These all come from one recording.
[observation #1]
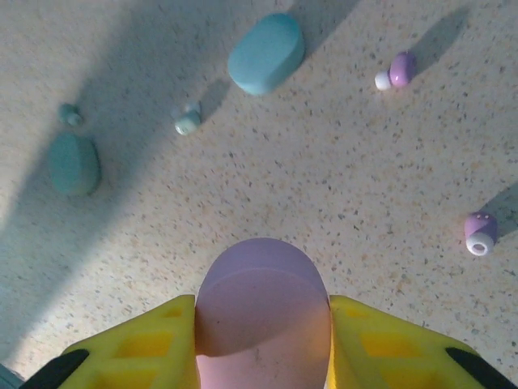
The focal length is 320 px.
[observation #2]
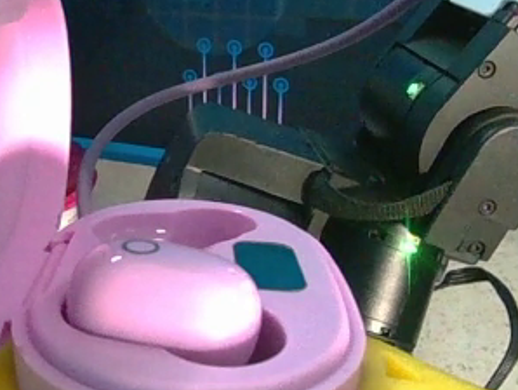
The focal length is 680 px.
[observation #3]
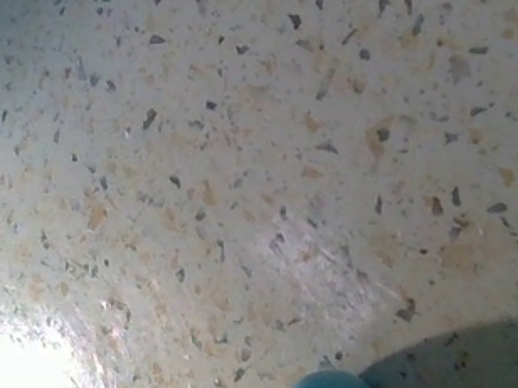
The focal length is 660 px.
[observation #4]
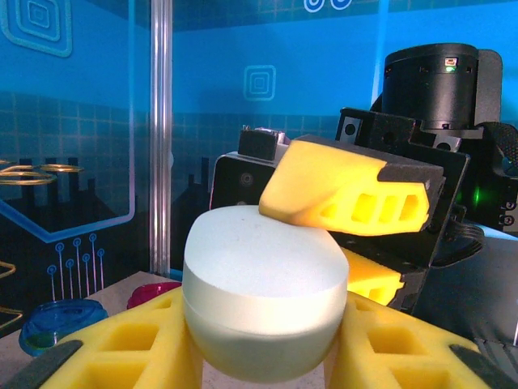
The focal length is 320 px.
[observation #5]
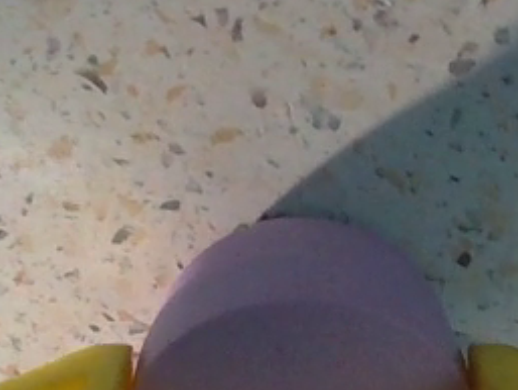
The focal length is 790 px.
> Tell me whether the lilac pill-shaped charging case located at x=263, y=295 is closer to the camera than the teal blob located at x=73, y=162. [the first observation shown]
Yes.
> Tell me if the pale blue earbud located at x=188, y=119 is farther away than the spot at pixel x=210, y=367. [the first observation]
Yes.
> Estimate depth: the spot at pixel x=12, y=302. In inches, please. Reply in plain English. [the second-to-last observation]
That's 20.9 inches.
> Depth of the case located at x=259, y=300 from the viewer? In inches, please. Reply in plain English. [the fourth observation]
The case located at x=259, y=300 sits about 2.5 inches away.
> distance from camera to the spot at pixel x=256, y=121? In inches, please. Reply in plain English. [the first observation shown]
It's about 9.7 inches away.
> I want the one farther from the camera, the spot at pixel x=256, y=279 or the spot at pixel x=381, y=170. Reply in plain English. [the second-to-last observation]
That would be the spot at pixel x=381, y=170.
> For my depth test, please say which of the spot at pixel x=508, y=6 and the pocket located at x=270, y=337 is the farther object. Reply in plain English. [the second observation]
The spot at pixel x=508, y=6 is the farther one.
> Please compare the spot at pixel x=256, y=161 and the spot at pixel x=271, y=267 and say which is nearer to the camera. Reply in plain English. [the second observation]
The spot at pixel x=271, y=267, I think.
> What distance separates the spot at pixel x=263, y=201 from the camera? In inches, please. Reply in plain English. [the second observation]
I'd say 10.2 inches.
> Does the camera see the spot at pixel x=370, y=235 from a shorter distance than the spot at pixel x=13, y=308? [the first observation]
Yes.
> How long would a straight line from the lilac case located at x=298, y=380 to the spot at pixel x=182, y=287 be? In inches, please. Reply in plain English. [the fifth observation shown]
Around 0.8 inches, point to point.
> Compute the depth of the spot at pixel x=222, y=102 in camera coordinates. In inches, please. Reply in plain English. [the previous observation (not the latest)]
Looks like 29.0 inches.
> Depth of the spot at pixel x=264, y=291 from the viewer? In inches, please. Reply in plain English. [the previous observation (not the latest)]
2.6 inches, roughly.
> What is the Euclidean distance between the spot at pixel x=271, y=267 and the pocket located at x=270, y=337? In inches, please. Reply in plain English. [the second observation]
Roughly 0.5 inches.
